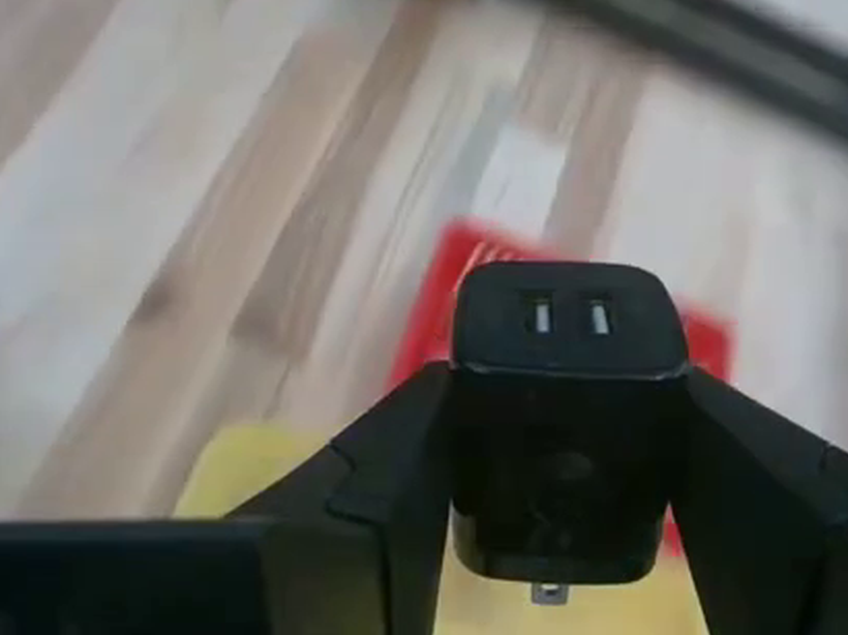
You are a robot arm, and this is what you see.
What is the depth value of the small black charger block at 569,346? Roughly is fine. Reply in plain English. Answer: About 4 inches.
